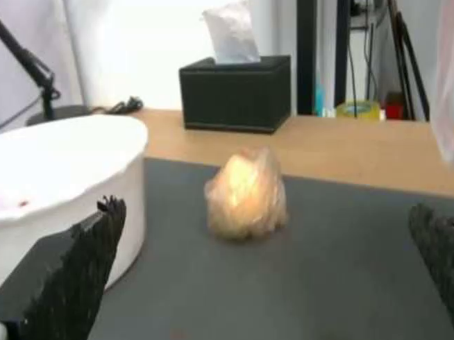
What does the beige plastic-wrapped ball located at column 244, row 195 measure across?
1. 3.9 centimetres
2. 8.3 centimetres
2

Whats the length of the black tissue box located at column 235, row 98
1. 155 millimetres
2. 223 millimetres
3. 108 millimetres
2

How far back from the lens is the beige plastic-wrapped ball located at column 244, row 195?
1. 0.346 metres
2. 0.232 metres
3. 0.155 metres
1

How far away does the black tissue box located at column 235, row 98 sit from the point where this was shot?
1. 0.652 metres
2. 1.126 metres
1

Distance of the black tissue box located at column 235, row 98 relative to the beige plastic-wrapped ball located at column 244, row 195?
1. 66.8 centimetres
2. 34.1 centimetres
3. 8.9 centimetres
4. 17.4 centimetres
2

